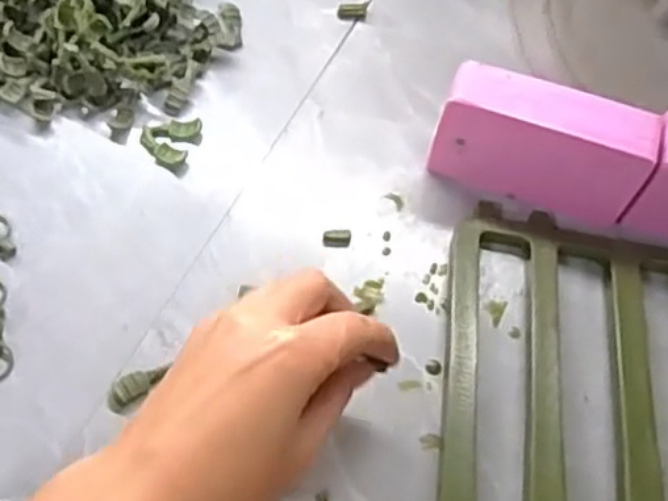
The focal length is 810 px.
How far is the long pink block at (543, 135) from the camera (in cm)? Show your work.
Opposite edges: (440, 114), (649, 179)
Actual span ≈ 12.0 cm
Span in pixels = √((649 − 440)² + (179 − 114)²) = 219 px
Depth = focal length × actual span / span in pixels = 810 × 12.0 / 219 = 44.4 cm
